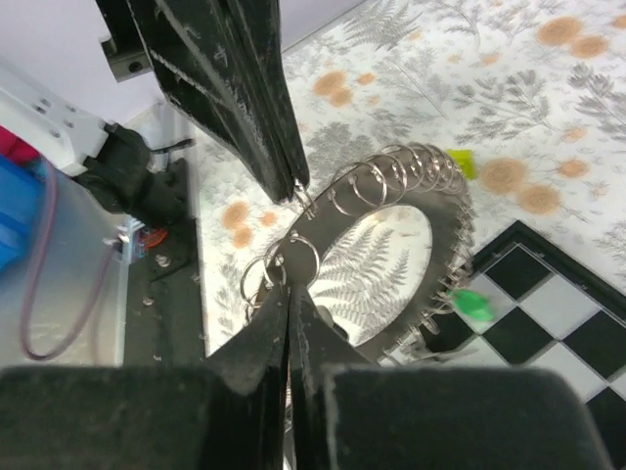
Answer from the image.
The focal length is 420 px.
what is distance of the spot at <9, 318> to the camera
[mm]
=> Around 651 millimeters.
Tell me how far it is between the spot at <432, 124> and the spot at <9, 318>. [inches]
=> Roughly 27.3 inches in a straight line.
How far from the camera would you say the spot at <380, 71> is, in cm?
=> It's about 54.0 centimeters away.
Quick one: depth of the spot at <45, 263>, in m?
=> Estimated at 0.683 meters.
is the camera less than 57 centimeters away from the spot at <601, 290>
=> Yes.
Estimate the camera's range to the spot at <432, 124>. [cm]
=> That's 46.0 centimeters.
